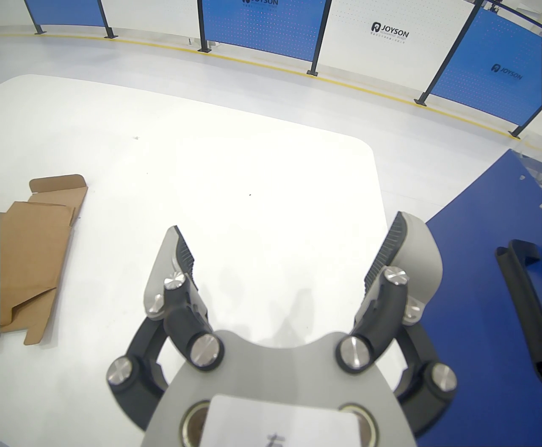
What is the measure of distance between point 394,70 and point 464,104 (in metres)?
0.948

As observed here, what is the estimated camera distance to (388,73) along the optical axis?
2.368 meters

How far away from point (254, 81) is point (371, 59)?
1.391 m

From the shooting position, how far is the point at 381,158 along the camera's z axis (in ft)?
5.672

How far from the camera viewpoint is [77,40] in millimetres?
2680

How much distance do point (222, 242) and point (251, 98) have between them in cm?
221.1

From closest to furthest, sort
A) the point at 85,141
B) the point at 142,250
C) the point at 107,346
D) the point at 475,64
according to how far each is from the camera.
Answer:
the point at 107,346
the point at 142,250
the point at 85,141
the point at 475,64

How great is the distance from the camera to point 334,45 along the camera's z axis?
232.3 centimetres

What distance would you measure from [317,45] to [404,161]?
1.830 metres

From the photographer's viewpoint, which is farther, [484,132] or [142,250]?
[484,132]

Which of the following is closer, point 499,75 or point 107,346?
point 107,346

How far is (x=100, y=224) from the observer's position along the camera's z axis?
25.9 centimetres

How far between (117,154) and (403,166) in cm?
192.6

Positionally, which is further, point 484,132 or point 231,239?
point 484,132

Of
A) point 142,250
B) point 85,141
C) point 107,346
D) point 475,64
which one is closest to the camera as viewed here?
point 107,346

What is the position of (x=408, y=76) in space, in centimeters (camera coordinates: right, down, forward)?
(151.8, -166.4, 232.5)

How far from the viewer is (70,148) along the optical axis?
1.091ft

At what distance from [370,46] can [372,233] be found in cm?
288.3

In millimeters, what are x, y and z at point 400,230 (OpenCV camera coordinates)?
(56, 6, 95)

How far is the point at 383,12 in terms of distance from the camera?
6.437ft

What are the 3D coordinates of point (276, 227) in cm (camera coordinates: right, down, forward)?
(-0.3, 1.6, 30.1)

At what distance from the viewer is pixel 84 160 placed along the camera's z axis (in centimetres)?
32.2

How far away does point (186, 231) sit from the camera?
0.903 feet
